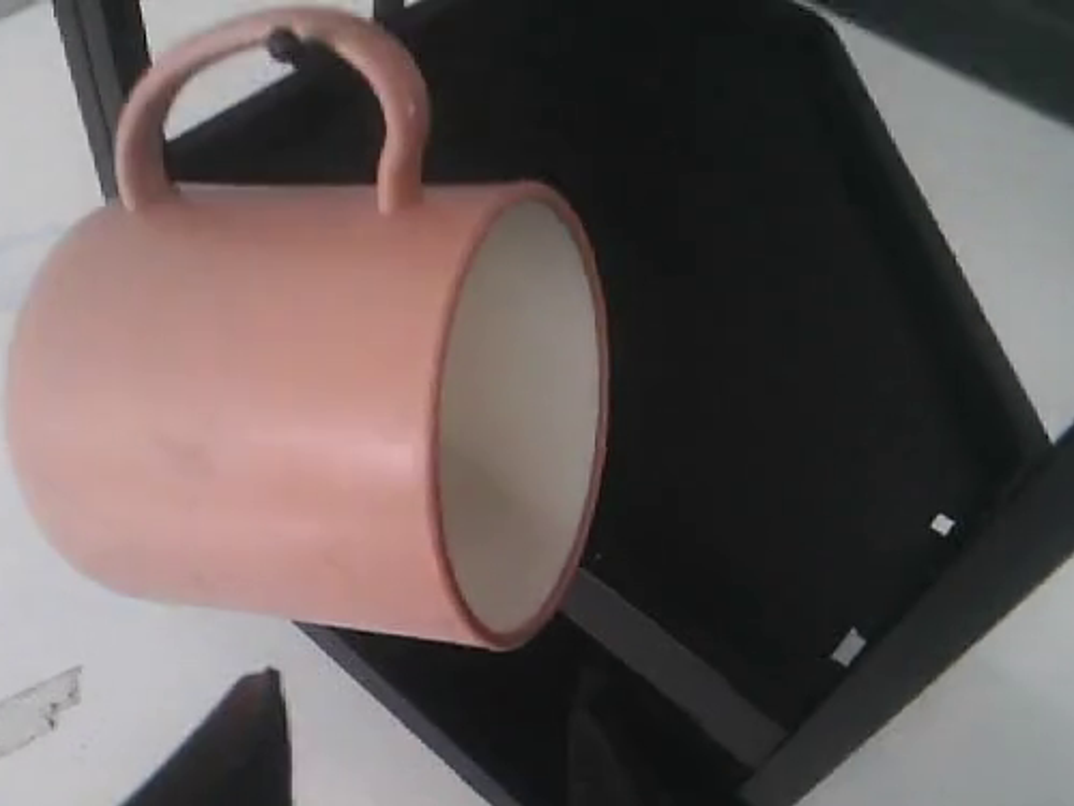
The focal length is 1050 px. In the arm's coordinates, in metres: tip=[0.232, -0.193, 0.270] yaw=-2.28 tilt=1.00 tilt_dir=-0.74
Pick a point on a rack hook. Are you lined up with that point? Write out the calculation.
Rack hook: at (288, 37)
Spot straight below the gripper: below the picture
Gap right in the picture ≈ -0.022 m
Gap up in the picture ≈ 0.101 m
Picture right, in the arm's axes = (cos(yaw), sin(yaw)) = (cos(-2.28), sin(-2.28)) = (-0.651, -0.759)
Picture up, in the arm's axes = (-sin(yaw), cos(yaw)) = (0.759, -0.651)
Move = gap right · picture right + gap up · picture up = -0.022 · (-0.651, -0.759) + 0.101 · (0.759, -0.651) = (0.091, -0.049) m
Goal = tip + move = (0.232, -0.193) + (0.091, -0.049) = (0.323, -0.242) m
Length of the move = √(0.091² + (-0.049)²) = 0.103 m
Lined up (within 0.02 m)? 0.103 ≥ 0.02, so no
